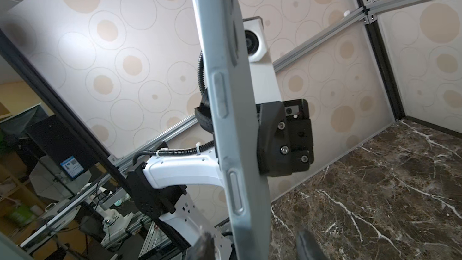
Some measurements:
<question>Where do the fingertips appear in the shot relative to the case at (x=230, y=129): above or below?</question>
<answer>Below</answer>
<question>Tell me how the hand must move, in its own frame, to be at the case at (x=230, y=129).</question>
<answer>Left 11 millimetres, then up 44 millimetres, then forward 17 millimetres</answer>
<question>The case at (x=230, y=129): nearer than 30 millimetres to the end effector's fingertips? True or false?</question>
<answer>False</answer>
